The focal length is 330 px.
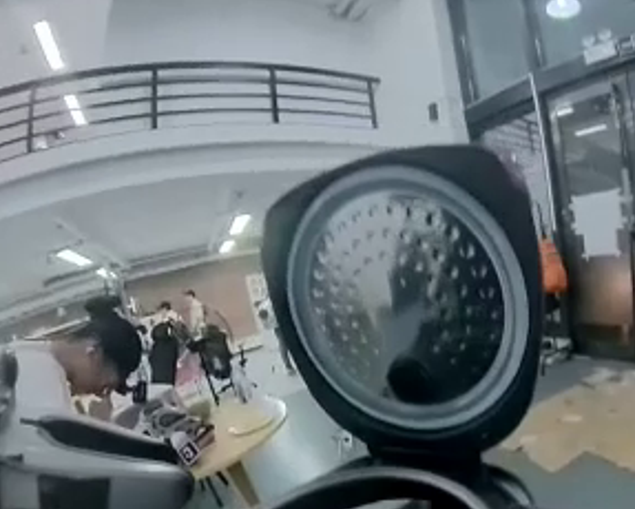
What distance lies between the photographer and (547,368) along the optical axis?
2.237 meters

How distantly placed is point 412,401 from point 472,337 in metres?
0.093

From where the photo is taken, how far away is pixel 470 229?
8.85 inches

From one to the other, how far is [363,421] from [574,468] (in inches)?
60.85

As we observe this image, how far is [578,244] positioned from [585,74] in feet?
4.840

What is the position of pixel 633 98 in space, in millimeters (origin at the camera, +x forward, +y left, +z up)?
(1770, -2164, 1401)

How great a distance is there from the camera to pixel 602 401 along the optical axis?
1.439 m

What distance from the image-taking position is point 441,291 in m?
0.250

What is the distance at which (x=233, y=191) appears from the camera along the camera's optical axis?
14.494ft

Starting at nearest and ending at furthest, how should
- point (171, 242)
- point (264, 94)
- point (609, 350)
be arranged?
point (609, 350) < point (264, 94) < point (171, 242)

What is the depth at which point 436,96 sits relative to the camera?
3474 millimetres

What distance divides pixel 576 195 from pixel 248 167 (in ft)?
10.163

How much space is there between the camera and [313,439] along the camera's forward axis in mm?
2422

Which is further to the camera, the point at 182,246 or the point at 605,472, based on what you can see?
the point at 182,246

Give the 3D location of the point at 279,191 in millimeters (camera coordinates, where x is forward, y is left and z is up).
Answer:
(4900, 516, 843)

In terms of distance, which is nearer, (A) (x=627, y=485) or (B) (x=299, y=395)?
(A) (x=627, y=485)

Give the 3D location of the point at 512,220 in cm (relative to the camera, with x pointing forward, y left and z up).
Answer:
(19.9, -12.4, 2.8)

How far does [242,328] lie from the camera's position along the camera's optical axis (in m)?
8.097

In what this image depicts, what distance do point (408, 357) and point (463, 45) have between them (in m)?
4.300

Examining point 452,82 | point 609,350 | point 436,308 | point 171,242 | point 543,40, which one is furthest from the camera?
point 171,242

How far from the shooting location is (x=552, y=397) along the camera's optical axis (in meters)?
1.747

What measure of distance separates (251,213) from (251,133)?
2.168 meters

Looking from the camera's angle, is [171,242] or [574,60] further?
[171,242]
